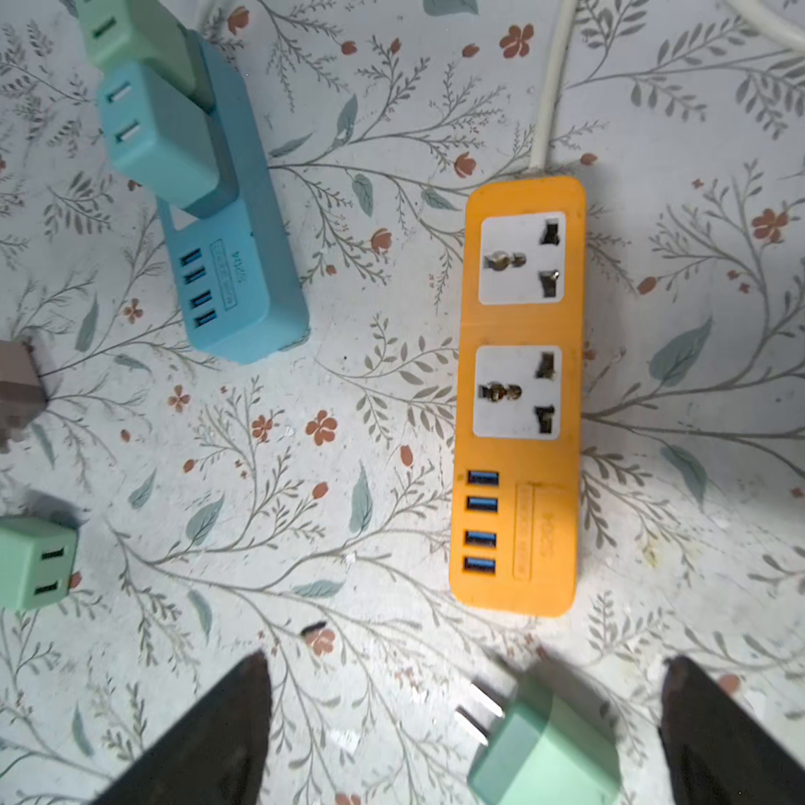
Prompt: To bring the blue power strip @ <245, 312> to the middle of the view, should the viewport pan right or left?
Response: Left

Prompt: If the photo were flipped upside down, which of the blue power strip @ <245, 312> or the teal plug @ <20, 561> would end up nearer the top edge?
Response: The teal plug

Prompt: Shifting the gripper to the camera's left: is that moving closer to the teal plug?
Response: Yes

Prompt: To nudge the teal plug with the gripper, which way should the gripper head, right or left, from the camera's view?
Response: Left

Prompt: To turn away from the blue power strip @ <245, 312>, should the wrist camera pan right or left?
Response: Right

